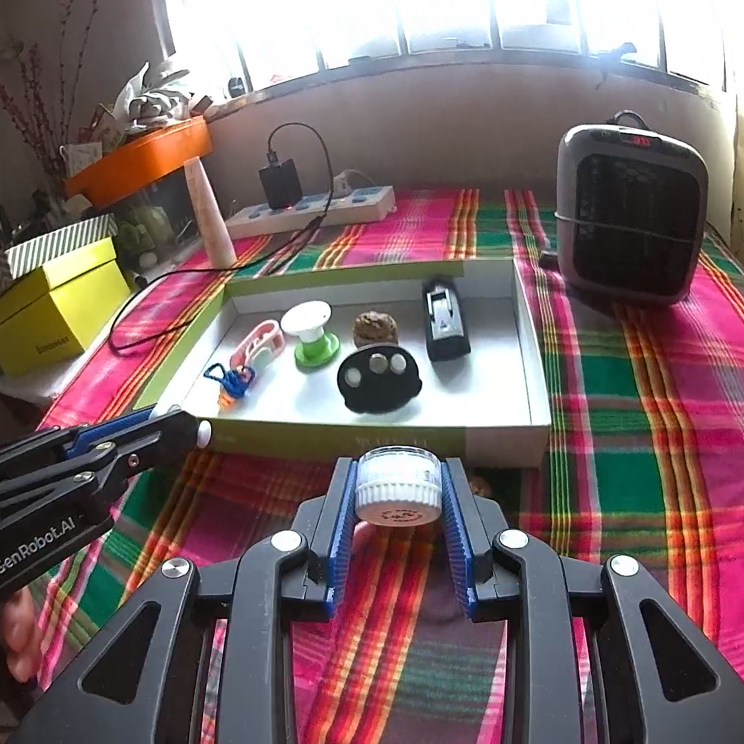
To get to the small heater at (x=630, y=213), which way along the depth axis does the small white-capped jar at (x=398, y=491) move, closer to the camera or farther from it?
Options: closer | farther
farther

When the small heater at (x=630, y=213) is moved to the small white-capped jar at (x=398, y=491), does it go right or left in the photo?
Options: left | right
left

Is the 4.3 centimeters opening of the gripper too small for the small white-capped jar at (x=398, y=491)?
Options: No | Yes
No

